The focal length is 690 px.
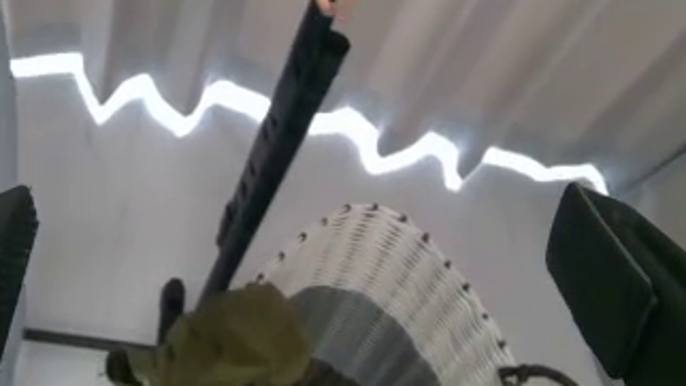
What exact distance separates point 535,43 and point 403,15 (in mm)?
231

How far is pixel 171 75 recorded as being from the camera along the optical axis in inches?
49.22

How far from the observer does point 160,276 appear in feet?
3.656

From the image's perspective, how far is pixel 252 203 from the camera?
619 millimetres

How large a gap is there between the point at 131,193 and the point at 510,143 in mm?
754

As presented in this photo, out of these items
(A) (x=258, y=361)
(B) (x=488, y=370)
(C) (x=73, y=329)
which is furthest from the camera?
(C) (x=73, y=329)

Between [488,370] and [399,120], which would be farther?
[399,120]

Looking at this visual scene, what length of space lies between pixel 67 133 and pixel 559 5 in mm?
862

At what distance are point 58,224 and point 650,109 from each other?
1.084 m

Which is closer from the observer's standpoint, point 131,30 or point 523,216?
point 131,30

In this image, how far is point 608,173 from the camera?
1.495 metres

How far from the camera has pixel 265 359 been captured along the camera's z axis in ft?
1.805

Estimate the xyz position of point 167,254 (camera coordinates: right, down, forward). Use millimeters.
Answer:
(-299, 104, 1141)

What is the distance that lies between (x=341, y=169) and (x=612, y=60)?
50.9 centimetres

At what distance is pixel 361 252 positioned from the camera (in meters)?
0.835

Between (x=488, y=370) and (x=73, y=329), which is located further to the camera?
(x=73, y=329)

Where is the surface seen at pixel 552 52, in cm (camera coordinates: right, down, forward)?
(35.3, -24.1, 125.9)

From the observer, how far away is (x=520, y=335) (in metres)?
1.318

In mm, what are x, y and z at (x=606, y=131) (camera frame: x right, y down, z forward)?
(499, -118, 1420)

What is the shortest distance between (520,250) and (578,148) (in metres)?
0.235

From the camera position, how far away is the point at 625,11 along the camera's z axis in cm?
119.8

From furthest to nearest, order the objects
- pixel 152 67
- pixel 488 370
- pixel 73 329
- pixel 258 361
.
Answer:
1. pixel 152 67
2. pixel 73 329
3. pixel 488 370
4. pixel 258 361

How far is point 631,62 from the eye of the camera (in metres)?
1.285
